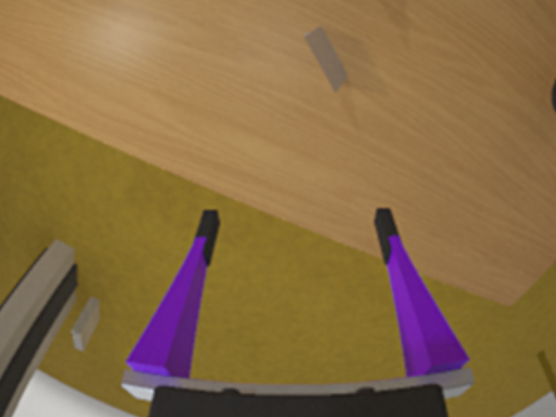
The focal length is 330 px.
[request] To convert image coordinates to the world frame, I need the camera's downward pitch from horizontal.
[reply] approx. 56 degrees
